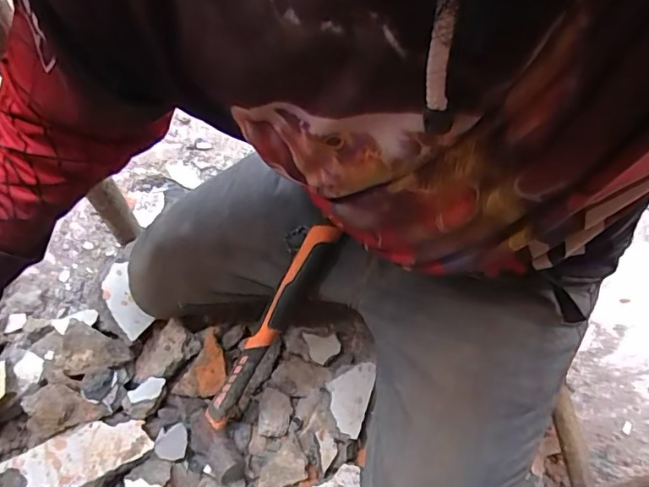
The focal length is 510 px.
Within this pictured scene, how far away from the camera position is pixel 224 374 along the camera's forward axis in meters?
0.679

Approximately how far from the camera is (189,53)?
0.262 meters

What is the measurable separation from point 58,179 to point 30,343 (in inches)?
13.57

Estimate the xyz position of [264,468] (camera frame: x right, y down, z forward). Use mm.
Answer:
(-74, 284, 635)

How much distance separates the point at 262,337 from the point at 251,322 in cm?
13.7

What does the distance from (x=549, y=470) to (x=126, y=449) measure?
1.762 ft

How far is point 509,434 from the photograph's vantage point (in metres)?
0.475

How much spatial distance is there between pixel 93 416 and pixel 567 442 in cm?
59.1

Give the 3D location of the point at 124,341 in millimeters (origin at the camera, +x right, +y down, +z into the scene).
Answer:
(-267, 131, 686)

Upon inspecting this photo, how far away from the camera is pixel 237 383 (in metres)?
0.615

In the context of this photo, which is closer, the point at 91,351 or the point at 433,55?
the point at 433,55

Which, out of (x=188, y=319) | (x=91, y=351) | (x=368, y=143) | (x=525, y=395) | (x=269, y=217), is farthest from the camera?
(x=188, y=319)

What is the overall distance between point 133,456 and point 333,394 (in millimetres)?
253

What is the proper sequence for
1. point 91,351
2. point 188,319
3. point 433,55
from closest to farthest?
point 433,55 → point 91,351 → point 188,319

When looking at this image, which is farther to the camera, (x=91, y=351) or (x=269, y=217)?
(x=91, y=351)

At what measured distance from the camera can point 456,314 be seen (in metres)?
0.507

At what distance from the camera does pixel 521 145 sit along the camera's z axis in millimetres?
246

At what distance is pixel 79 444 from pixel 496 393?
0.488 m

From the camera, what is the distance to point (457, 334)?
19.73 inches

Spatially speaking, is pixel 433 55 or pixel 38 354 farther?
pixel 38 354

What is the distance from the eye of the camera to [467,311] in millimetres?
504

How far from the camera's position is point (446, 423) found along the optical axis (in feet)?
1.587

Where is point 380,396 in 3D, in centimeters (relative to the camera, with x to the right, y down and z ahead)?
(6.4, 17.3, 56.4)
